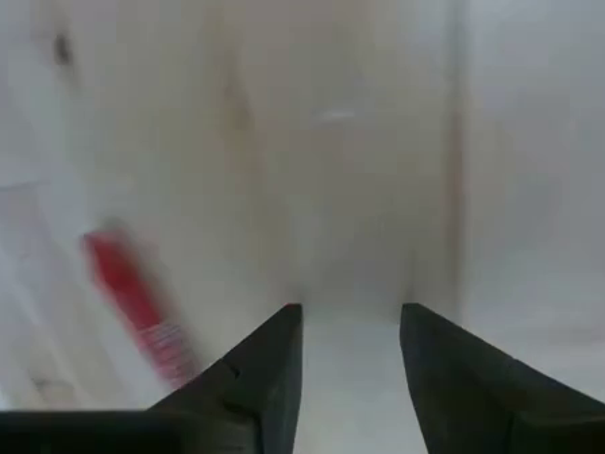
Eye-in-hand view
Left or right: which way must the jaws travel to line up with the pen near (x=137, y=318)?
I'm going with left.
